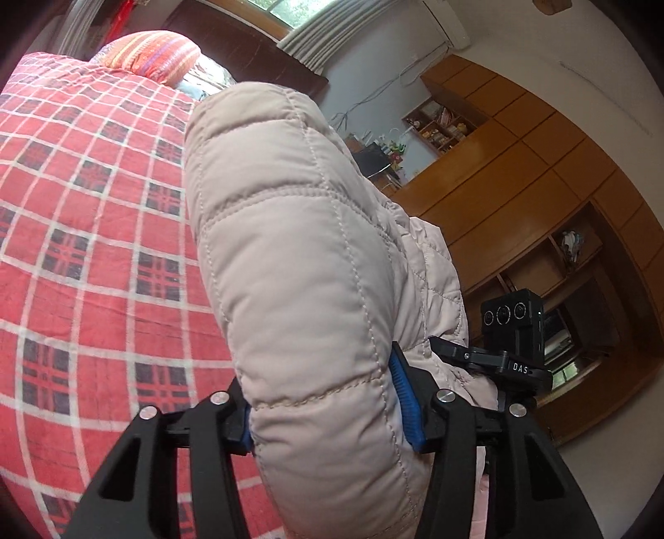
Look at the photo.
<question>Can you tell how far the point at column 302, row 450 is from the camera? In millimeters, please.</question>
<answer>About 74 mm.</answer>
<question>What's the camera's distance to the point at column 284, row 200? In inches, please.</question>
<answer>3.6 in, roughly.</answer>
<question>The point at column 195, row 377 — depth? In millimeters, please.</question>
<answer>It's 165 mm away.</answer>
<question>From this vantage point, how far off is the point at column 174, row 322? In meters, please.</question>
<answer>I'd estimate 0.175 m.</answer>
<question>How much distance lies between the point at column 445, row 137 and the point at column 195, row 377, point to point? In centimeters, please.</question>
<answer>Roughly 299.6 cm in a straight line.</answer>
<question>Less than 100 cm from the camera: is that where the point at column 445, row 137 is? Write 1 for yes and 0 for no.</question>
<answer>0</answer>
